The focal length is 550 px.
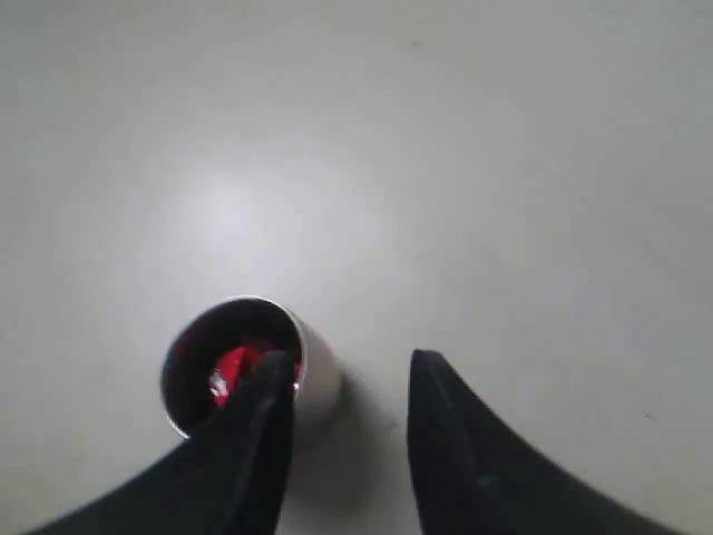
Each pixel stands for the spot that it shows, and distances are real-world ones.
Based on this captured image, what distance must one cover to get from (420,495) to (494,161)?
0.268 m

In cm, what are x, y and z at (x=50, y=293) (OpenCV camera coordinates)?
(-20.3, 3.3, 37.0)

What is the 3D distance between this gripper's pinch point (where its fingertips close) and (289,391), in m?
0.018

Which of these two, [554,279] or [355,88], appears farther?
[355,88]

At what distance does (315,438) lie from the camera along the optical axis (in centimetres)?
28.5

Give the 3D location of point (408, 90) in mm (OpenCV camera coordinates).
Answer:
(38, -107, 384)

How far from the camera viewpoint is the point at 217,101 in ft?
1.381

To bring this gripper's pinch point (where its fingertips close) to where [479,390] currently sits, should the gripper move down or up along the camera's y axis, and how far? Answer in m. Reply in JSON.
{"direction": "down", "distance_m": 0.044}

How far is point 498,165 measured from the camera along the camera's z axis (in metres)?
0.341

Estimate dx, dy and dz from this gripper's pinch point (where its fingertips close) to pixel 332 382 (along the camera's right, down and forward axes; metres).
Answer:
(-0.010, 0.036, 0.150)

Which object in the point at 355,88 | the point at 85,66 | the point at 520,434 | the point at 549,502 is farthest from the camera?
the point at 85,66

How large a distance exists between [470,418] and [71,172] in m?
0.413

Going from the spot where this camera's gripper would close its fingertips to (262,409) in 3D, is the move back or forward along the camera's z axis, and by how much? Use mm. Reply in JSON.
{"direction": "back", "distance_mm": 31}

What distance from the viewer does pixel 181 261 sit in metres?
0.360

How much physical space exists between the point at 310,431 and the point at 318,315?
0.074 meters

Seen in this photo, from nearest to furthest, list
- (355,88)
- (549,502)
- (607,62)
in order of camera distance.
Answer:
(549,502) → (607,62) → (355,88)

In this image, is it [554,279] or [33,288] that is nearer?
[554,279]

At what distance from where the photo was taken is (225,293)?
0.341 metres

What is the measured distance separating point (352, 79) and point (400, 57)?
0.038m

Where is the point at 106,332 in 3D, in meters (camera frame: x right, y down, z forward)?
(-0.156, 0.056, 0.347)

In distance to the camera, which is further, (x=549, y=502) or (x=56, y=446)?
(x=56, y=446)

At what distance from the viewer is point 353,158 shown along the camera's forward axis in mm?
368

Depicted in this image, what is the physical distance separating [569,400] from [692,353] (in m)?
0.063

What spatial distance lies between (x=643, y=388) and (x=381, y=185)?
18.4 centimetres

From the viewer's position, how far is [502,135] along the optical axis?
350 millimetres

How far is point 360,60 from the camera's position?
408 mm

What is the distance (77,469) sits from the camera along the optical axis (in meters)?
0.310
